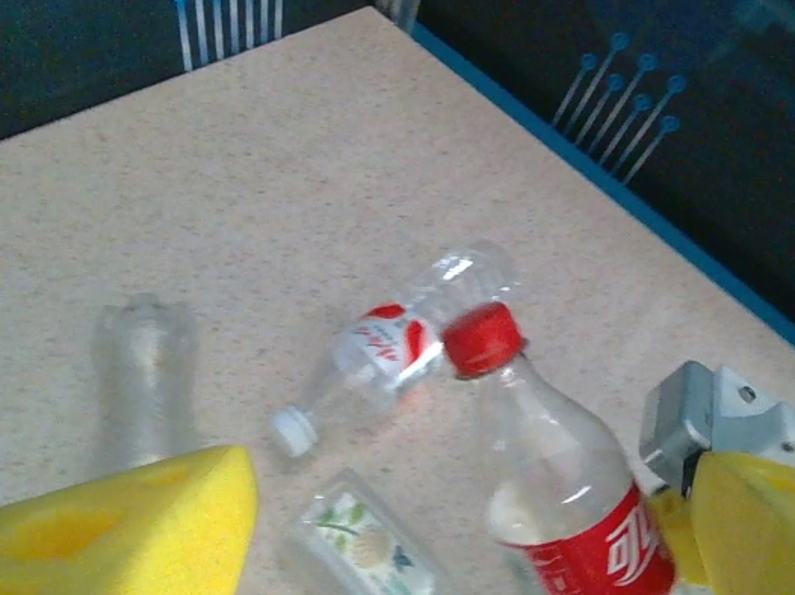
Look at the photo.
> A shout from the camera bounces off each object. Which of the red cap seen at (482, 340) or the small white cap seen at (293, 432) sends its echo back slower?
The small white cap.
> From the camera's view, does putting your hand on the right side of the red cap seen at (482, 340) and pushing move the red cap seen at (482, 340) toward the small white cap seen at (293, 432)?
Yes.
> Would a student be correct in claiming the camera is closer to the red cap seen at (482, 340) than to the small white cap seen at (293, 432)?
Yes.
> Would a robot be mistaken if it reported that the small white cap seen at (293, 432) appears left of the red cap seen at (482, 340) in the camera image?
No.
